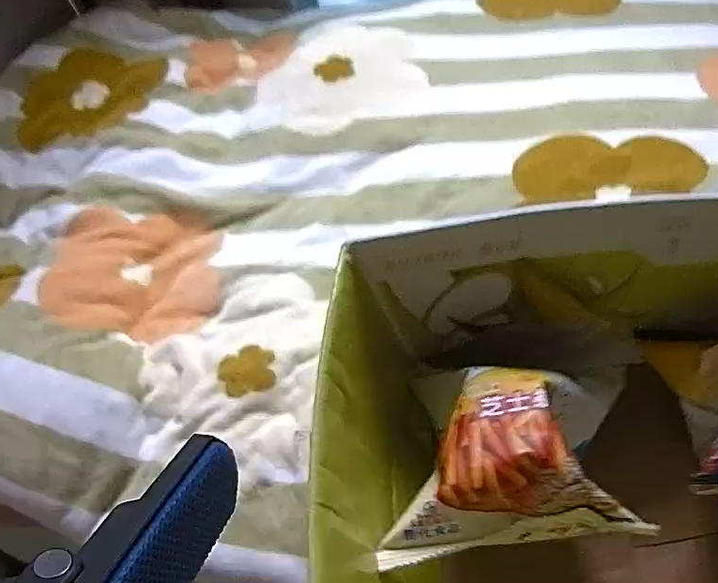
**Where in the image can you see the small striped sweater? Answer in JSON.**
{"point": null}

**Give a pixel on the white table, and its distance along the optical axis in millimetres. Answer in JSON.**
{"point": null, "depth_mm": null}

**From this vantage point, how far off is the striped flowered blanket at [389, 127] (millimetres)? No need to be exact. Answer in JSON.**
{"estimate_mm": 822}

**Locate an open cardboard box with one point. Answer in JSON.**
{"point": [380, 502]}

